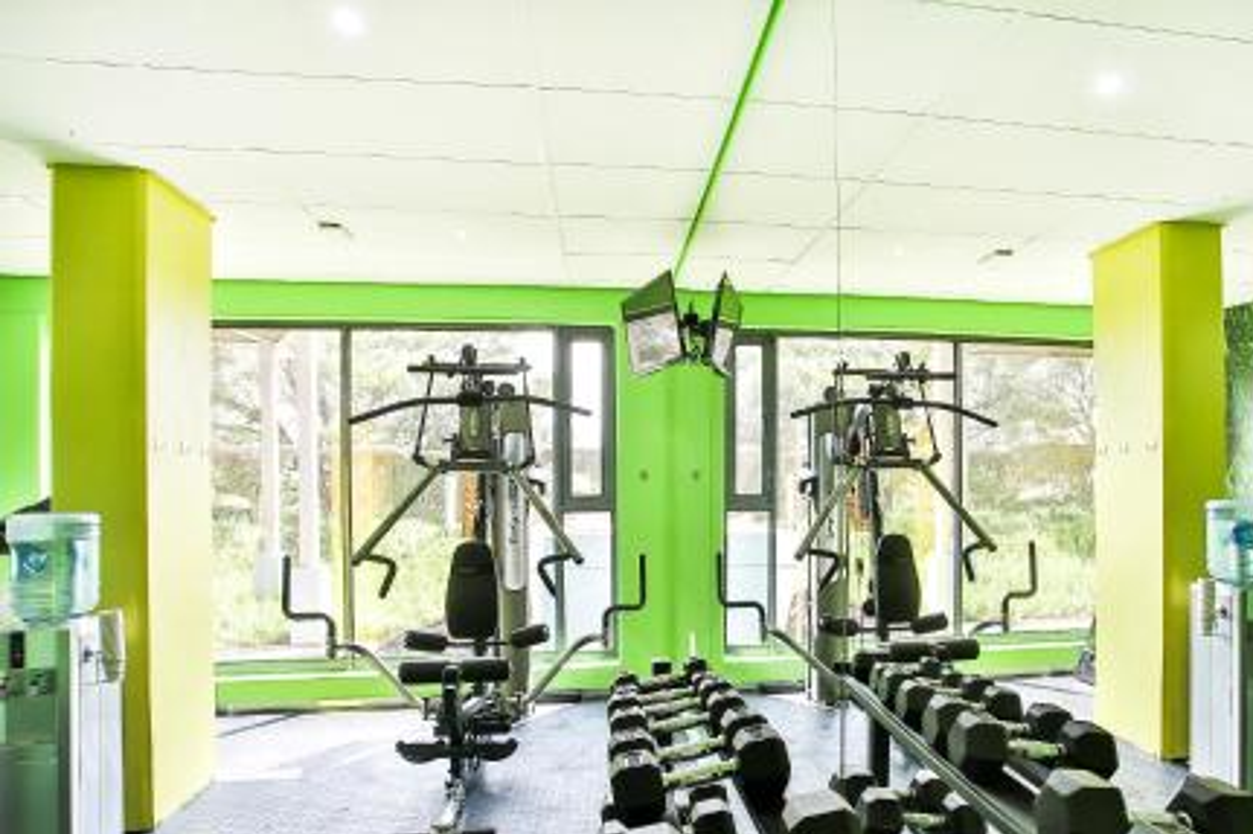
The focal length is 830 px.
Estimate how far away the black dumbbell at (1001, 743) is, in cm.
166.0
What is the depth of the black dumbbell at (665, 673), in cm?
272.3
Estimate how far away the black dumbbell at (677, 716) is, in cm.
227.3
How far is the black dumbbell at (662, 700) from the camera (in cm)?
249.6
